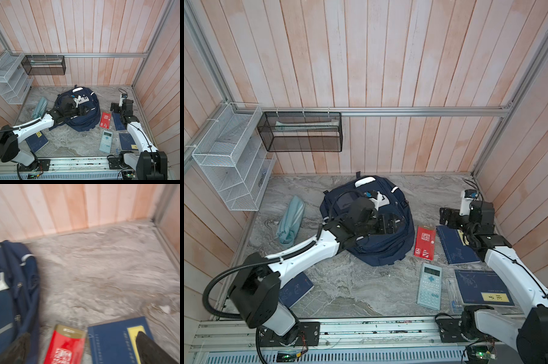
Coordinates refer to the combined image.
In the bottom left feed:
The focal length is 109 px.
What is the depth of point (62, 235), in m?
0.456
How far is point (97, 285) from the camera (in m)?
0.314
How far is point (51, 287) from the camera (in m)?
0.334
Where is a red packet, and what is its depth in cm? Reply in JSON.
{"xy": [64, 348], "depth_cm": 24.3}
